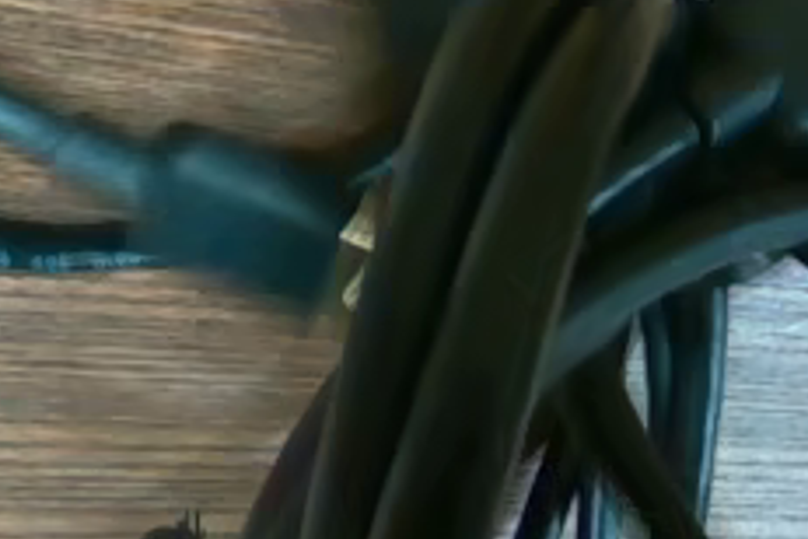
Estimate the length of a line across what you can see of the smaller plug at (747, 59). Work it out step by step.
Real span ~ 1.3 cm
Edge pixels: (711, 0), (792, 130)
Span in the image = sqrt((792 - 711)**2 + (130 - 0)**2) = 153 px
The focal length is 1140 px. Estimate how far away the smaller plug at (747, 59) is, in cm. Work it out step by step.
Depth = focal length * real span / span in the image = 1140 * 1.3 / 153 = 9.7 cm
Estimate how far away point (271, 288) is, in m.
0.13
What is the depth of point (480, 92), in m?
0.08
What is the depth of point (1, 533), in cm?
13.7
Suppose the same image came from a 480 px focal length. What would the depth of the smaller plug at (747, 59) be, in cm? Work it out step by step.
Depth = focal length * real span / span in the image = 480 * 1.3 / 153 = 4.1 cm
